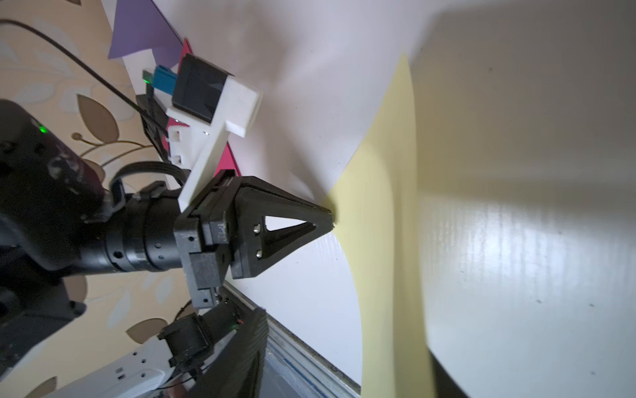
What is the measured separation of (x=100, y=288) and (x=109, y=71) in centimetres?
53.2

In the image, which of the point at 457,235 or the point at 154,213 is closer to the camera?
the point at 457,235

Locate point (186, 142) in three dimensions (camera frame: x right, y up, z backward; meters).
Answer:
(-0.095, 0.035, -0.156)

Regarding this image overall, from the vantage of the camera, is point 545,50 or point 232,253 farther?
point 232,253

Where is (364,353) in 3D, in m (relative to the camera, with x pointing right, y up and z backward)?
(0.043, -0.147, -0.222)

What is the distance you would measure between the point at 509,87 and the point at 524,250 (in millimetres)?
73

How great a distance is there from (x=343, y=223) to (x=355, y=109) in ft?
0.276

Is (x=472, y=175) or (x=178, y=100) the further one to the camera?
(x=178, y=100)

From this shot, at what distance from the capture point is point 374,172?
15.0cm

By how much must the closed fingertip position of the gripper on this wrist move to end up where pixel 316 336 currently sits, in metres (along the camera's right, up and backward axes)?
(-0.007, -0.121, -0.196)

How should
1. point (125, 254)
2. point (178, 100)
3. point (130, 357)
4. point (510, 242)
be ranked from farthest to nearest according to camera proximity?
point (130, 357) → point (125, 254) → point (178, 100) → point (510, 242)

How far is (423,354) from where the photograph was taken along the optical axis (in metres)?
0.070

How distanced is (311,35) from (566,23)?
0.123m

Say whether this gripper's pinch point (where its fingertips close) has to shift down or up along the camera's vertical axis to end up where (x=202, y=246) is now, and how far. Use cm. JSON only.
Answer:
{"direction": "up", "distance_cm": 2.1}

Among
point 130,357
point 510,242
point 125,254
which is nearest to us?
point 510,242

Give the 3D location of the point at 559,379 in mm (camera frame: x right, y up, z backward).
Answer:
(126, -91, -118)

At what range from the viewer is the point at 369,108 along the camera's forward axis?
0.137 meters

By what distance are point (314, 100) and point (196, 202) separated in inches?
4.18

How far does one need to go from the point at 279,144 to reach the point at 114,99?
663 mm

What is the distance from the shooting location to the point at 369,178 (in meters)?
0.154

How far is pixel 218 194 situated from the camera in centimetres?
15.6

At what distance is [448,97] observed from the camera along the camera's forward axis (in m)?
0.110

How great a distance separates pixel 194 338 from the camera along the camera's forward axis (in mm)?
435

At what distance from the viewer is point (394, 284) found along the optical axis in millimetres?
171

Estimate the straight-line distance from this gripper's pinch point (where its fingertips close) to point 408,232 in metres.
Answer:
0.083

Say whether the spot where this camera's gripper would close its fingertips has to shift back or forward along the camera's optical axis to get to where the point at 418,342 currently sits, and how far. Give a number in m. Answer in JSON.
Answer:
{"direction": "back", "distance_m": 0.020}

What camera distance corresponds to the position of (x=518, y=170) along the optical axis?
10.2cm
